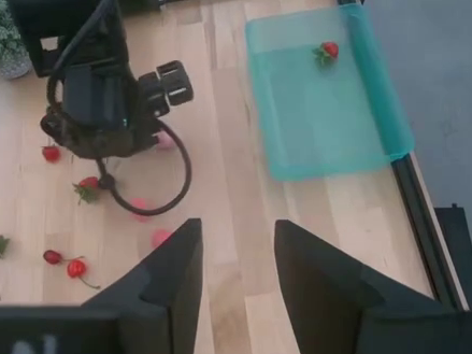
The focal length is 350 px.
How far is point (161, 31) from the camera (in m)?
0.629
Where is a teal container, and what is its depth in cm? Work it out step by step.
Pixel: (335, 130)
Edge pixels: (257, 105), (390, 80)
Size in the image = √((390 - 257)² + (105 - 80)²) = 135 px
Physical size ≈ 19.3 cm
Distance from the camera = focal length × physical size / size in the image = 350 × 19.3 / 135 = 50.0 cm
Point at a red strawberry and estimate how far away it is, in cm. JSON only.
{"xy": [46, 149], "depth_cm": 55.4}
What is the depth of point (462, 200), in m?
1.311
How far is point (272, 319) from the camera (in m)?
0.456
